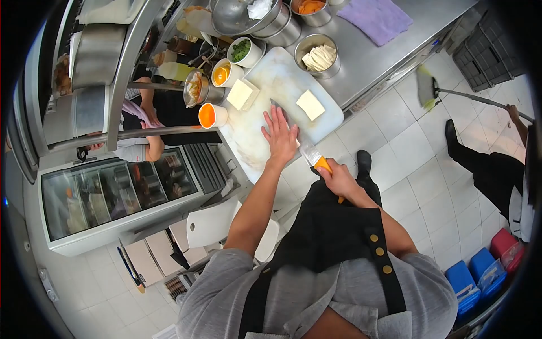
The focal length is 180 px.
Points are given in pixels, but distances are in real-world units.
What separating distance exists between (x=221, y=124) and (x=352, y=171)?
3.298ft

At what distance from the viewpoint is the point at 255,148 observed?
60.0 centimetres

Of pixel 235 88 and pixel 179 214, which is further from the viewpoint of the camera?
pixel 179 214

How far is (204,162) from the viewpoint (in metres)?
1.564

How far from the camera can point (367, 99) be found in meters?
0.930

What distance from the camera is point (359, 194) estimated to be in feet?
1.302

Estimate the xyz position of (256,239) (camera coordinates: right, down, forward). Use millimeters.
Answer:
(-37, 173, 380)

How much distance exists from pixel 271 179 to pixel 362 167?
0.898 meters

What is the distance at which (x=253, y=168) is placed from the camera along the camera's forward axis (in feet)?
2.016

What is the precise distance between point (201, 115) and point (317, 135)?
432mm

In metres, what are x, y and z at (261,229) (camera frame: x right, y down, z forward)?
(-0.026, 0.152, 0.397)

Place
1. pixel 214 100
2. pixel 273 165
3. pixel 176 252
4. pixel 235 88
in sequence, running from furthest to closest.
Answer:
pixel 176 252 > pixel 214 100 > pixel 235 88 > pixel 273 165

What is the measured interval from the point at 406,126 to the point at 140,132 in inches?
63.50

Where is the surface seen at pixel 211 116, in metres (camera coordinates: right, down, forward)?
(-0.242, -0.195, 0.650)

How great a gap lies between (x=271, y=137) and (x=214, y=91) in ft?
1.058

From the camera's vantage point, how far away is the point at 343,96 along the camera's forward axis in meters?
0.461

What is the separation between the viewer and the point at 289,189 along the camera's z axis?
1.579 m

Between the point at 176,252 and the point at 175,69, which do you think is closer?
the point at 175,69

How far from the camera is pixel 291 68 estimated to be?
0.479 metres

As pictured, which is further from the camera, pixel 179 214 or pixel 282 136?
pixel 179 214

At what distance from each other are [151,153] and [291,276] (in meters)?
0.905

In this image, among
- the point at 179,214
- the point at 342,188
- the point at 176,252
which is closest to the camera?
the point at 342,188

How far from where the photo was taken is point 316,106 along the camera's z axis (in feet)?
1.495
